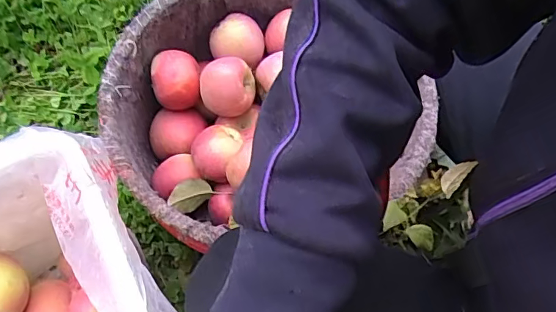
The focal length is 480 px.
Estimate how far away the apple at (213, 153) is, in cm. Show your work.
Edges: (224, 125), (202, 178)
Real size ≈ 7.3 cm
Apparent size = sqrt((224 - 202)^2 + (178 - 125)^2) = 57 px
Distance from the camera = focal length * real size / apparent size = 480 * 7.3 / 57 = 61.5 cm
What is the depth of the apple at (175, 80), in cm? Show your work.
Edges: (175, 49), (175, 111)
Real size ≈ 8.2 cm
Apparent size = 111 - 49 = 62 px
Distance from the camera = focal length * real size / apparent size = 480 * 8.2 / 62 = 63.5 cm
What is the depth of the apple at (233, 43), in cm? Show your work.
Edges: (209, 41), (264, 41)
Real size ≈ 7.5 cm
Apparent size = 264 - 209 = 55 px
Distance from the camera = focal length * real size / apparent size = 480 * 7.5 / 55 = 65.5 cm
